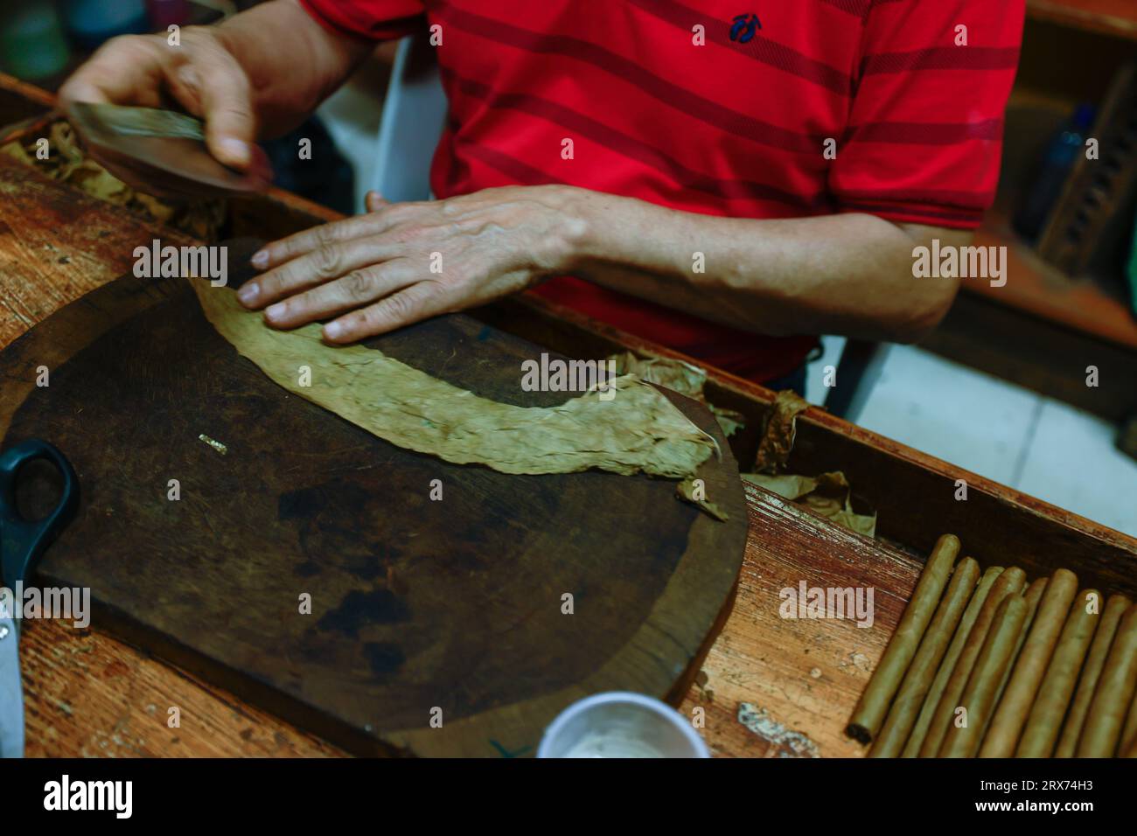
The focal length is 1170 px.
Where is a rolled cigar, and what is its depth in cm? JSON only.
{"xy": [903, 642], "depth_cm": 59.0}
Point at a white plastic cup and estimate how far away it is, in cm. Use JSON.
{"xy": [621, 729], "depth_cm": 51.1}
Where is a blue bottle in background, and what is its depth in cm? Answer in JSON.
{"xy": [1053, 173], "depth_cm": 126.5}
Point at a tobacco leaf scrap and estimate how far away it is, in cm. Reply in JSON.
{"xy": [463, 412], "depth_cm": 63.6}
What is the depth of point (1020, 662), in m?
0.575
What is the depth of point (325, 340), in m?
0.670
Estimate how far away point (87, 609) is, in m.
0.558
